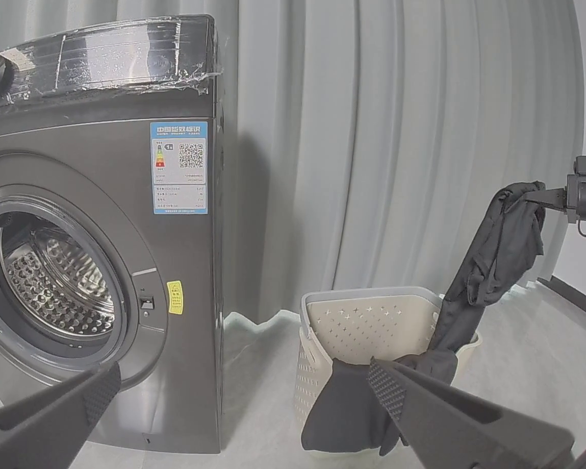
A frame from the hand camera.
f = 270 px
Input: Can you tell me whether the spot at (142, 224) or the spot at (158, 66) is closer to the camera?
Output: spot at (158, 66)
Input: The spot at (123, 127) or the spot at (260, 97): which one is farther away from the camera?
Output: spot at (260, 97)
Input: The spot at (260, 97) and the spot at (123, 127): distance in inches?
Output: 24.7
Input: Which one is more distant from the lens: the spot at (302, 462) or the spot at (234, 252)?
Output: spot at (234, 252)
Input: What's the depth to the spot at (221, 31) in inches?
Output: 26.3
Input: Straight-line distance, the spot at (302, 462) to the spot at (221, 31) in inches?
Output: 48.5
